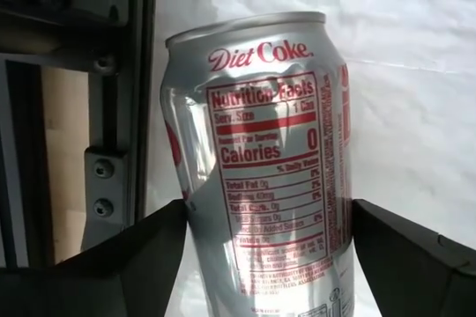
Input: Lining up with the black frame rail — what's the left/right and up/down move for the gripper? Reply in plain English.
Output: 6.3 cm to the left and 2.5 cm up should do it.
Input: Lining up with the silver Diet Coke can — what's the left/right and up/down move for the gripper? Reply in plain English.
Output: 0.3 cm to the left and 2.7 cm up should do it.
Input: Lining up with the dent — what's the left/right and up/down move for the gripper? Reply in plain English.
Output: 2.6 cm to the left and 2.8 cm up should do it.
Input: Advance the TCP 1 cm along its approach direction: would it remain short of the black frame rail? True or false?
Output: True.
